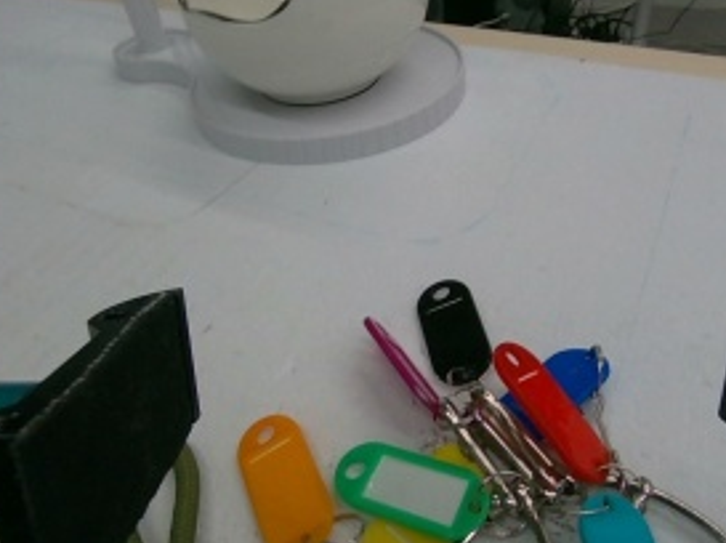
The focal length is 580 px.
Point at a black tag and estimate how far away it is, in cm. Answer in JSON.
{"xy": [453, 328], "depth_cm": 20.8}
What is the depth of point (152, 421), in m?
0.081
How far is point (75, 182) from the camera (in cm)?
31.1
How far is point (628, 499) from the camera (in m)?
0.156
